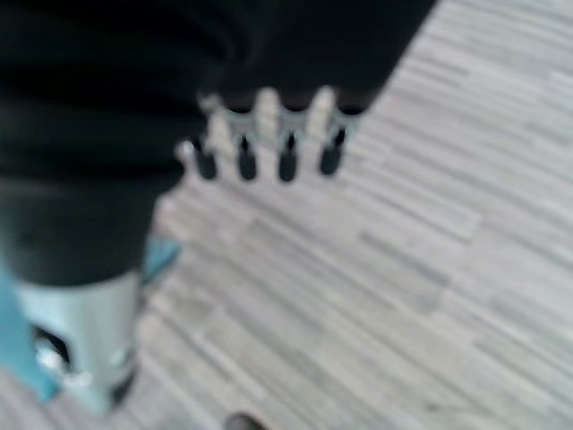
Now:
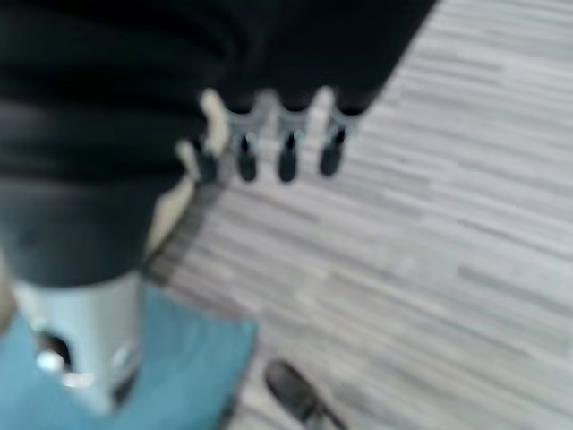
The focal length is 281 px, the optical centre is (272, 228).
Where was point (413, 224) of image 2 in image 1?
[336, 191]
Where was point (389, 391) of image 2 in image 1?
[268, 314]
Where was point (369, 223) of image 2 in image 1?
[300, 185]
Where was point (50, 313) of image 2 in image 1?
on the gripper
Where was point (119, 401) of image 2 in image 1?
on the gripper
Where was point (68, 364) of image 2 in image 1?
on the gripper
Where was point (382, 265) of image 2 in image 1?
[299, 219]
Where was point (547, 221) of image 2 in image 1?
[455, 208]
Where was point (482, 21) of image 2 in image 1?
[467, 28]
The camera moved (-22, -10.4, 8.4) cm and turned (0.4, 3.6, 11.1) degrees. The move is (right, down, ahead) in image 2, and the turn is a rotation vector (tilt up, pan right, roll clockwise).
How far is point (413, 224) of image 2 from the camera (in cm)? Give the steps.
In image 1: (336, 191)
Lens distortion: small
Without the rotation = (336, 191) rotated by (-0.4, -3.6, -11.1) degrees = (310, 184)
Parallax in x = 310 - 413 = -103 px
Pixels from centre = 310 - 272 = 38 px
Depth = (focal length × move right - pixels from centre × move ahead) / parallax = (281 × (-22) - 38 × 8.4) / (-103) = (-6182 - 319.2) / (-103) = -6501.2 / (-103) = 63.1 cm
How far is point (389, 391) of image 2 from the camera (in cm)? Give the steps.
In image 1: (268, 314)
Lens distortion: small
Without the rotation = (268, 314) rotated by (-0.4, -3.6, -11.1) degrees = (267, 317)
Parallax in x = 267 - 389 = -122 px
Pixels from centre = 267 - 272 = -5 px
Depth = (focal length × move right - pixels from centre × move ahead) / parallax = (281 × (-22) - (-5) × 8.4) / (-122) = (-6182 - (-42)) / (-122) = -6140 / (-122) = 50.3 cm
